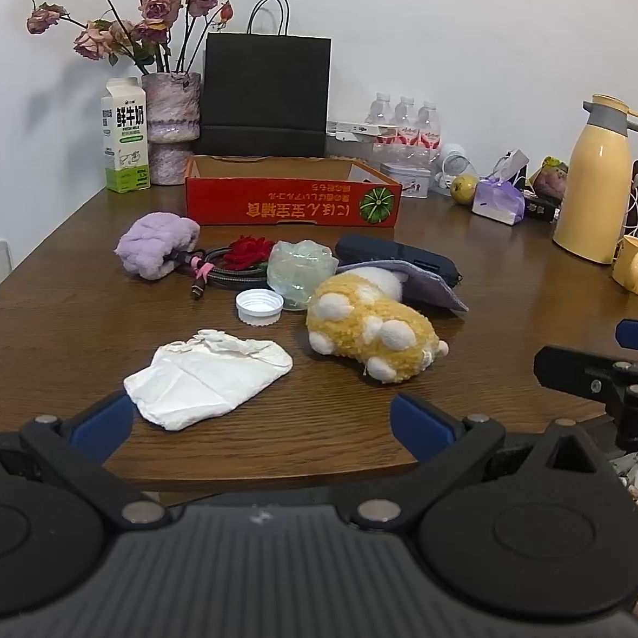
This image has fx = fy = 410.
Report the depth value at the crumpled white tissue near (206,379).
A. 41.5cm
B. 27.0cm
B. 27.0cm
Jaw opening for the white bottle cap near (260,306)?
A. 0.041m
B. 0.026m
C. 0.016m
A. 0.041m
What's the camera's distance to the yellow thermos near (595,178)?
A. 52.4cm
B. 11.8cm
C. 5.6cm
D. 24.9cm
A. 52.4cm
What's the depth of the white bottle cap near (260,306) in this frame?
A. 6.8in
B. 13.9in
B. 13.9in
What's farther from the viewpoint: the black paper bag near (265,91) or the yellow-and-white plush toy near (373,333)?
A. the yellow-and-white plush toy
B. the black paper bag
B. the black paper bag
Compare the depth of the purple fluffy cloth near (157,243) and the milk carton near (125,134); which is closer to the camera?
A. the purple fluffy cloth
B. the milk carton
A. the purple fluffy cloth
